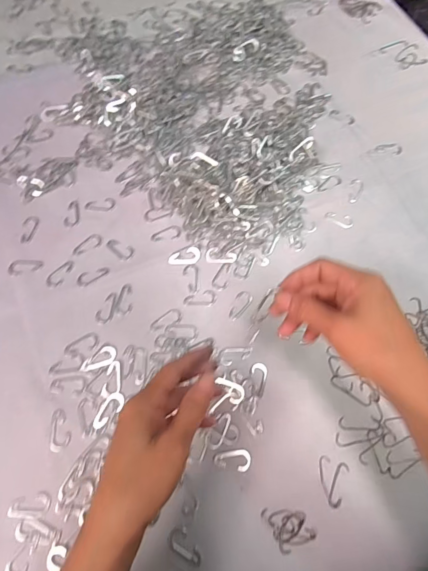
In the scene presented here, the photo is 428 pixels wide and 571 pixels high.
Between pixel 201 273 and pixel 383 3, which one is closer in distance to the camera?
pixel 201 273

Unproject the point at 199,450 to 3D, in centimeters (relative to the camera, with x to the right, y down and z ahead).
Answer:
(-1.4, 16.6, 36.4)

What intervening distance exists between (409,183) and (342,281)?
308 mm

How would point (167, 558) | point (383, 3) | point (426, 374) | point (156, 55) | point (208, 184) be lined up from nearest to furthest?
1. point (426, 374)
2. point (167, 558)
3. point (208, 184)
4. point (156, 55)
5. point (383, 3)

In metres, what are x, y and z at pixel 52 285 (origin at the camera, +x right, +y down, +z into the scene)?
(-0.190, 0.000, 0.427)

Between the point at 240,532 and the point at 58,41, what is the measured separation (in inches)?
27.84

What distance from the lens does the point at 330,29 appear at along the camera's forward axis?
1.992ft

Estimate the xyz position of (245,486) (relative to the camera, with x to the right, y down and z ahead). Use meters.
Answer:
(0.031, 0.196, 0.354)

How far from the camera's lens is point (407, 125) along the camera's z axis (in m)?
0.528

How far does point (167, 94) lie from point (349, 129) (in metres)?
0.267

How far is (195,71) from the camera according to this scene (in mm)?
556

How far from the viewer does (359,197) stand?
0.484 metres

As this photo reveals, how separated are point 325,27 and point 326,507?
2.295ft

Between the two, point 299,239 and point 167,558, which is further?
point 299,239

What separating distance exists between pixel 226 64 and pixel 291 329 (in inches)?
18.20

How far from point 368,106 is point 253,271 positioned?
1.068ft

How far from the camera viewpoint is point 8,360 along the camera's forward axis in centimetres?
38.8

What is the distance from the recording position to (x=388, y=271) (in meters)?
0.446

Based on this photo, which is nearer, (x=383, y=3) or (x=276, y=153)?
(x=276, y=153)

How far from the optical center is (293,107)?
53.2cm

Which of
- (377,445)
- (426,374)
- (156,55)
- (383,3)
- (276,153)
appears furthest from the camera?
(383,3)

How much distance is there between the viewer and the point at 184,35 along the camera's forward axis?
0.582 meters

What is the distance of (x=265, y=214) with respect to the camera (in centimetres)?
45.9
